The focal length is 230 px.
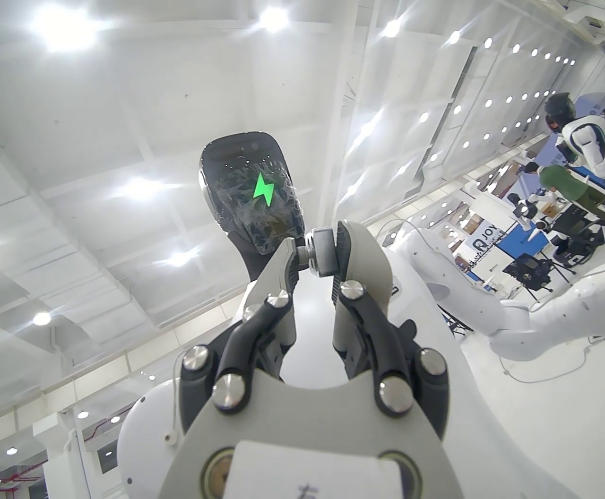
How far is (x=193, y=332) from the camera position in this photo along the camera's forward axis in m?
4.481

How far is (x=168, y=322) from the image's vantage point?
4.793m

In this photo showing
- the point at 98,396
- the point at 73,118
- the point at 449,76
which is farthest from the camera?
the point at 449,76

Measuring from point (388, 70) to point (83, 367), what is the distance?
25.803ft

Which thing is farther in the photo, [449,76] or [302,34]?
[449,76]

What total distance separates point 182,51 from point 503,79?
263.74 inches

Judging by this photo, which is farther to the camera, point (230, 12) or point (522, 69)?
point (522, 69)

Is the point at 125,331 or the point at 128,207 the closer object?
the point at 128,207

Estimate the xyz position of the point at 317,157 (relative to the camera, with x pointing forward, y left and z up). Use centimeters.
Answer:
(439.6, -19.0, 155.7)

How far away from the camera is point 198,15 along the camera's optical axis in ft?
8.271

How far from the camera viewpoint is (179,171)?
3.408 meters

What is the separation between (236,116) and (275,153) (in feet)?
11.712

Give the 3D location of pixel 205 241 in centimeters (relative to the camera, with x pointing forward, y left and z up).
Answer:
(424.2, 194.8, -7.8)

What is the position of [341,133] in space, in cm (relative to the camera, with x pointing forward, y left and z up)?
(435.4, -64.7, 198.9)

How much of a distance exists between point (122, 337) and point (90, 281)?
1584 mm

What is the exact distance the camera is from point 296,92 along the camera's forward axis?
3.523 m

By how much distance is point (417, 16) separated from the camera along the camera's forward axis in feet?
11.549

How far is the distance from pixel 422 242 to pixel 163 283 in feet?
16.451

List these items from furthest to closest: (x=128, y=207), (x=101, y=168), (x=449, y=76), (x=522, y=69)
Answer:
(x=522, y=69)
(x=449, y=76)
(x=128, y=207)
(x=101, y=168)

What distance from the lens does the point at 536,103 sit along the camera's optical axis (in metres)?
6.051

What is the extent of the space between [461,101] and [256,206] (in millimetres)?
6603

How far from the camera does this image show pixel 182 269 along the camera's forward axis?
432.4cm

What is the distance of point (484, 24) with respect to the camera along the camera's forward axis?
4031 millimetres
